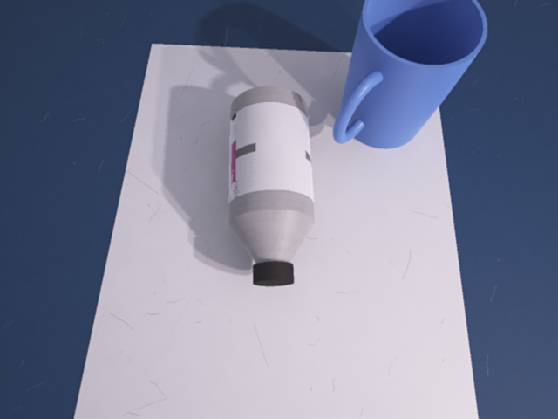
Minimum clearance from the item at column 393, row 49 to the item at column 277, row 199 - 0.8 inches
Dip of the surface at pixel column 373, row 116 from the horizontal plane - 88°
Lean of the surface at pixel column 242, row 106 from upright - 51°
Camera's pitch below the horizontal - 70°
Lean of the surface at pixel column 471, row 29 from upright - 0°
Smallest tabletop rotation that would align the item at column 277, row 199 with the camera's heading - 4°
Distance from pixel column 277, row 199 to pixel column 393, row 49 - 7.4 inches
